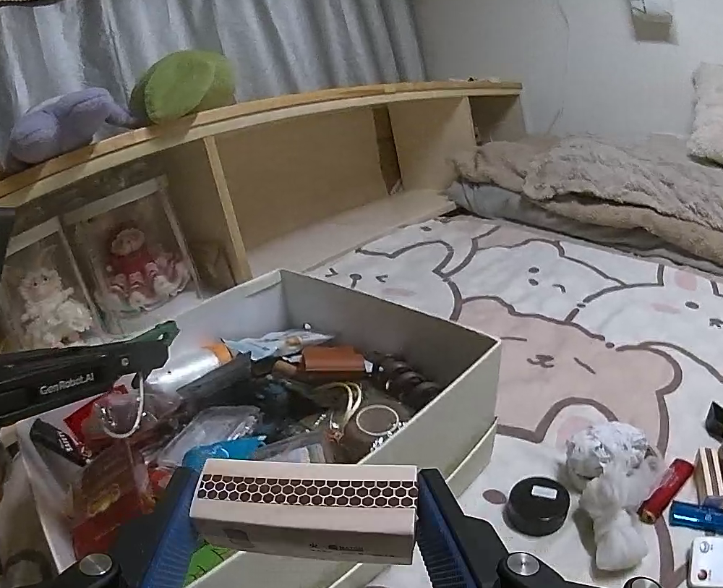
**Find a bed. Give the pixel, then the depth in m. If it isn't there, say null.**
(559, 315), 0.573 m

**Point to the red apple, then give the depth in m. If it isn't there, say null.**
null

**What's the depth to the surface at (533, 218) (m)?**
Its depth is about 0.880 m.

